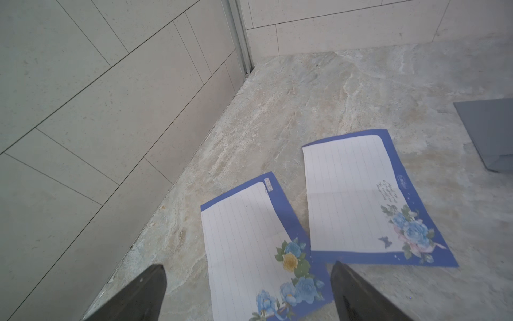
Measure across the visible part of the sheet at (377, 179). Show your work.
Physical size: about 16.6 cm
Endpoints: (373, 129), (384, 263)
Size in pixels = sqrt((384 - 373)^2 + (263 - 129)^2) = 134 px
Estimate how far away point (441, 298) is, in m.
0.152
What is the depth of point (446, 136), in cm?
22.5
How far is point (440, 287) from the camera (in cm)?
15.5
